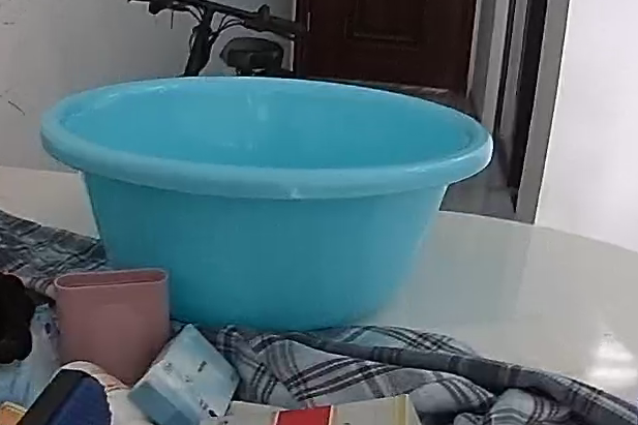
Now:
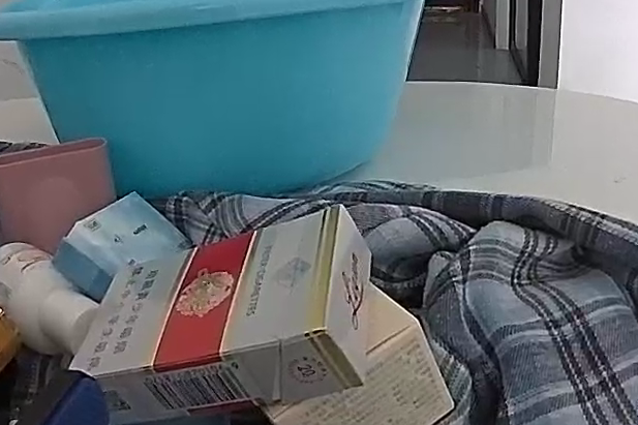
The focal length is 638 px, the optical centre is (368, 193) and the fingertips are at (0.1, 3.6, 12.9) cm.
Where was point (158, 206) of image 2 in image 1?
[211, 339]
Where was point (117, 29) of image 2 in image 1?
[187, 190]
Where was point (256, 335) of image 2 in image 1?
out of view
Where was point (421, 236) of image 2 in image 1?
[449, 398]
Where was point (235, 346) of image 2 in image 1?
out of view
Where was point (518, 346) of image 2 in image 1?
out of view
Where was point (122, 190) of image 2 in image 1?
[177, 319]
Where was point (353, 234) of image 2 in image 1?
[414, 420]
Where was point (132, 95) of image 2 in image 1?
[190, 237]
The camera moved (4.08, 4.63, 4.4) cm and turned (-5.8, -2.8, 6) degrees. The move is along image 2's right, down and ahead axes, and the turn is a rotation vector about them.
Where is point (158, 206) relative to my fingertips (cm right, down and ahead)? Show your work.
In image 1: (211, 339)
Lens distortion: small
Corrected for the turn = (211, 339) rotated by (5.8, 2.8, -6) degrees = (259, 285)
Shift in x = 259 - 158 = 101 px
Pixels from centre = 259 - 368 = -109 px
Depth = (focal length * move right - pixels from centre * move ahead) / shift = (638 * 4.08 - (-109) * 4.4) / 101 = (2603.04 - (-479.6)) / 101 = 3082.64 / 101 = 30.5 cm
Right of the camera ≈ -10.4 cm
Down from the camera ≈ 0.6 cm
From the fingertips = (right, down, depth) - fingertips = (-10.4, 0.6, 30.5) - (0.1, 3.6, 12.9) = (-10.5, -3.0, 17.6) cm
Would closing now pinch that exact spot? no
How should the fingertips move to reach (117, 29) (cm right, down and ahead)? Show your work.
In image 1: (187, 190)
Lens distortion: too large to triangulate
Depth ≈ 25.1 cm
Right of the camera ≈ -10.7 cm
Down from the camera ≈ -7.0 cm
From the fingertips = (right, down, depth) - fingertips = (-10.7, -7.0, 25.1) - (0.1, 3.6, 12.9) = (-10.8, -10.6, 12.2) cm
Would closing now pinch that exact spot? no
